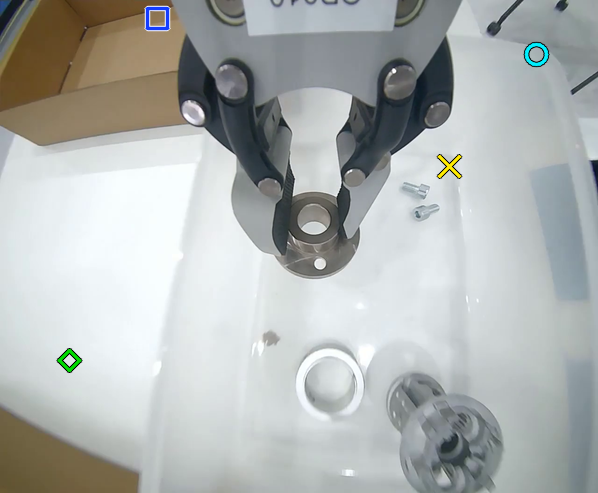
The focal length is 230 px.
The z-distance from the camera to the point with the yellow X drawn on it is 7.7 inches.
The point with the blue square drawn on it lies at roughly 9.5 inches from the camera.
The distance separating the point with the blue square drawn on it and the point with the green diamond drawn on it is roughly 15.0 inches.
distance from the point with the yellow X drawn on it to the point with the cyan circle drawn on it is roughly 7.1 inches
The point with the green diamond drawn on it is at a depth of 7.5 inches.
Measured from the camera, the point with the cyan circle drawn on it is 8.4 inches away.
